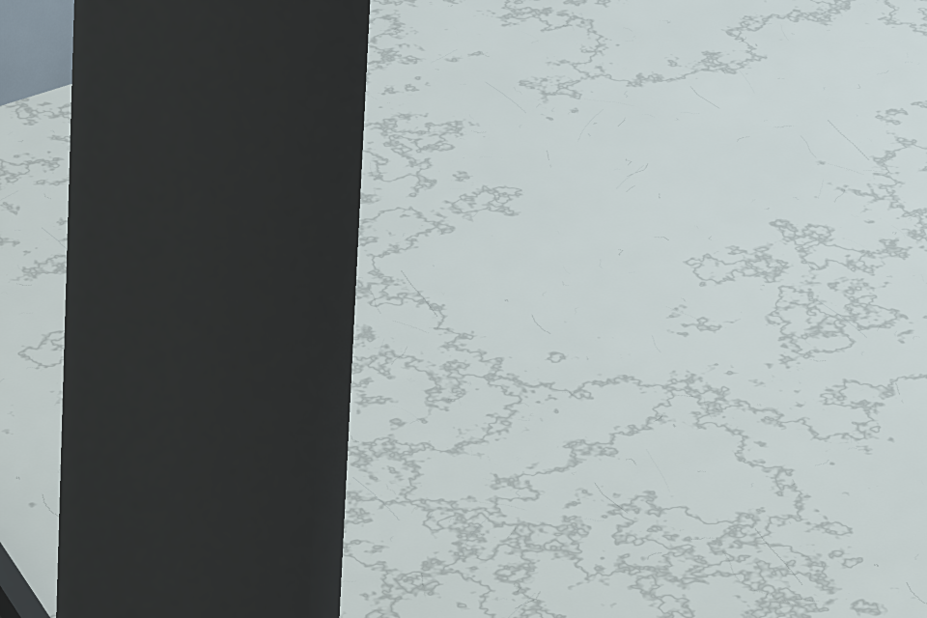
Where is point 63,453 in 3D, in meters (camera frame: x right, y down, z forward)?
(-0.079, 0.028, 0.803)

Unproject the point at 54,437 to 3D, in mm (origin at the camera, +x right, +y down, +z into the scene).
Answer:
(-129, 41, 1284)

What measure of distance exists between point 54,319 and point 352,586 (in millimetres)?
183

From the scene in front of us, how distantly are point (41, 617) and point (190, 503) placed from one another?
1.310 ft

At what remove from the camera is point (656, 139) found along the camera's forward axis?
1.46 m

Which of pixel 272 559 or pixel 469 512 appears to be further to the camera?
pixel 469 512

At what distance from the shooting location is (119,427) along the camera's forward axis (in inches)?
30.89

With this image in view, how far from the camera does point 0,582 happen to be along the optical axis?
1188mm

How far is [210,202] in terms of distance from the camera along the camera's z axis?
767 mm

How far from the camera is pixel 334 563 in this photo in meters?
0.81

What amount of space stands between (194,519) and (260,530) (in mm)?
13

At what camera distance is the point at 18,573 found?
119.2 centimetres

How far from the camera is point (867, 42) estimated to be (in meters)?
1.52

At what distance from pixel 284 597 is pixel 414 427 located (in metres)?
0.50

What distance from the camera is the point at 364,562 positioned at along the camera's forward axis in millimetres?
1228

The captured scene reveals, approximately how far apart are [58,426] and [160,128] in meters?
0.53

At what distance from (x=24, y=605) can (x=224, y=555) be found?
1.315 feet

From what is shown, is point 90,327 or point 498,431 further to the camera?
point 498,431

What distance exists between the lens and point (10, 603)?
3.874ft

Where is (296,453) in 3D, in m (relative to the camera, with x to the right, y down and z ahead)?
(-0.032, 0.028, 0.789)

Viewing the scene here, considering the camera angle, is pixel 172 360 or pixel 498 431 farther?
pixel 498 431
